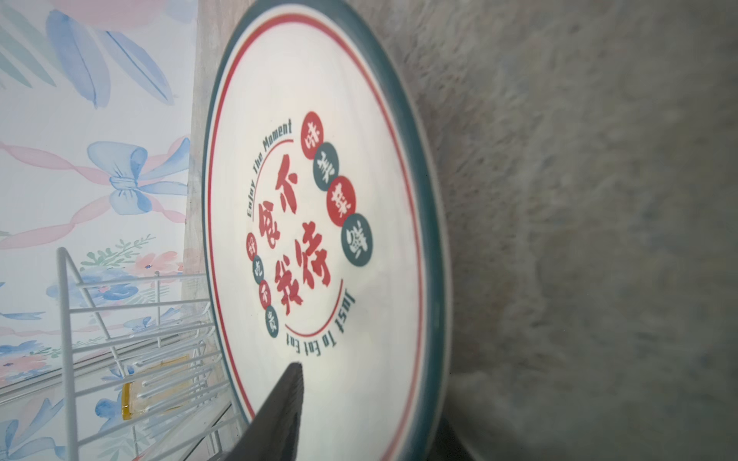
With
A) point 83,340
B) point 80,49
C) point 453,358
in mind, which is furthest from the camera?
point 83,340

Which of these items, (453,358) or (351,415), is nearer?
(453,358)

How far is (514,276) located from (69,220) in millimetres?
569

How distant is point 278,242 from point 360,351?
0.250ft

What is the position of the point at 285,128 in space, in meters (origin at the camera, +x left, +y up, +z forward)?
(0.031, 0.047, 0.127)

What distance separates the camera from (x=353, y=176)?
9.4 cm

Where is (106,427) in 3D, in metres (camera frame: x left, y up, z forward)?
(0.672, -0.513, 0.715)

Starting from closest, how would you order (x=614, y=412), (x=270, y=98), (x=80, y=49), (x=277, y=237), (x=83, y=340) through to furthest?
1. (x=614, y=412)
2. (x=270, y=98)
3. (x=277, y=237)
4. (x=80, y=49)
5. (x=83, y=340)

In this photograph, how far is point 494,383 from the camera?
72 millimetres

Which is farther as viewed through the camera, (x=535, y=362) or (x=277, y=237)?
(x=277, y=237)

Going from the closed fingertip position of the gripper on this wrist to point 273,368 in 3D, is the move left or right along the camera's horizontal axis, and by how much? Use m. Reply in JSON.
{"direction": "left", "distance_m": 0.046}

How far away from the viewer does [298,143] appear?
122 millimetres

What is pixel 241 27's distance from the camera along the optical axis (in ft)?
0.39

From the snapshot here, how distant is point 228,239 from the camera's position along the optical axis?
0.20 metres

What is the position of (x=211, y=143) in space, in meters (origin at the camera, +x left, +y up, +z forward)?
(0.094, 0.056, 0.178)

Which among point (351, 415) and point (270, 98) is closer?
point (351, 415)

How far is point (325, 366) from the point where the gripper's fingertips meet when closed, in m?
0.03

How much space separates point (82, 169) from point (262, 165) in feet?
1.18

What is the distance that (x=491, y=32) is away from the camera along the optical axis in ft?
0.20

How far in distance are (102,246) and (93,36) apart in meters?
0.35

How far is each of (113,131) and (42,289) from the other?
0.37 meters

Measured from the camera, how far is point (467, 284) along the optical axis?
0.07 m

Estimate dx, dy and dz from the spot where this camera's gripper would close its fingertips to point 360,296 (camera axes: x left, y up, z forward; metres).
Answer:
(-0.005, 0.027, 0.005)

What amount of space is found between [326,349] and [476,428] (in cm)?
6.4

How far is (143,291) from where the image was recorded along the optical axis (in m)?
0.62

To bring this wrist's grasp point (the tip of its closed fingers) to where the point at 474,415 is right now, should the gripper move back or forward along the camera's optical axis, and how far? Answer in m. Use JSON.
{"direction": "back", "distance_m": 0.017}

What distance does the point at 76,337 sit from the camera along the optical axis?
0.64 metres
